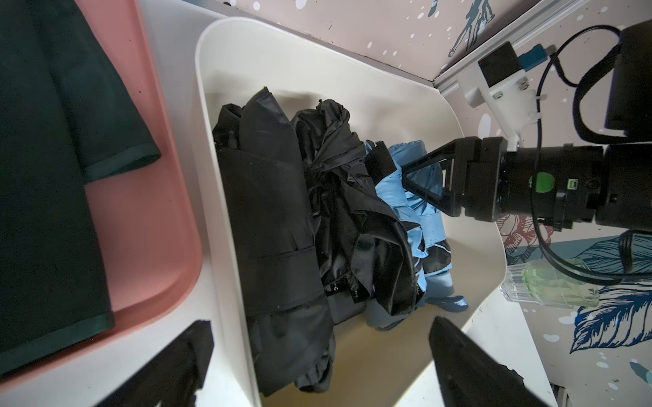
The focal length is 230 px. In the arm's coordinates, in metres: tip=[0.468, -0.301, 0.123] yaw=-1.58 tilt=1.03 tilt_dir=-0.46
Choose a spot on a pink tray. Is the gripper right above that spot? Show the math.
Pink tray: pixel (141, 209)
Spot straight below the gripper: (275, 322)
Error right in the image ≈ -0.077 m
Error up in the image ≈ 0.063 m
Image right, in the arm's axes = (cos(yaw), sin(yaw)) = (cos(-1.58), sin(-1.58)) = (-0.009, -1.000)
Image up, in the arm's axes = (-sin(yaw), cos(yaw)) = (1.000, -0.009)
Move = error right × image right + error up × image up = -0.077 × (-0.009, -1.000) + 0.063 × (1.000, -0.009) = (0.064, 0.076) m
Goal = tip + move = (0.468, -0.301) + (0.064, 0.076) = (0.532, -0.225) m
Distance to move = √(0.064² + 0.076²) = 0.099 m
Lined up (within 0.02 m)? 0.099 ≥ 0.02, so no
